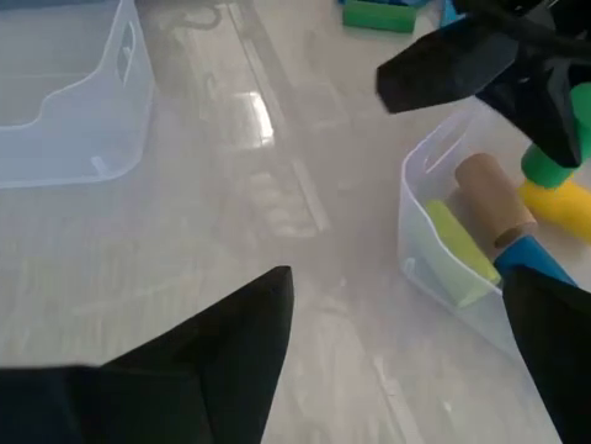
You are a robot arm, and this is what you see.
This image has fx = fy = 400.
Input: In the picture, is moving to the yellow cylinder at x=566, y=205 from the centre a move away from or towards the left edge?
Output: Away from.
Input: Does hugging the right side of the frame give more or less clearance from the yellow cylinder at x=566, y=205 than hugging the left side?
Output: Less.
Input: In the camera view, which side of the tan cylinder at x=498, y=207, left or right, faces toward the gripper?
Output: Left.
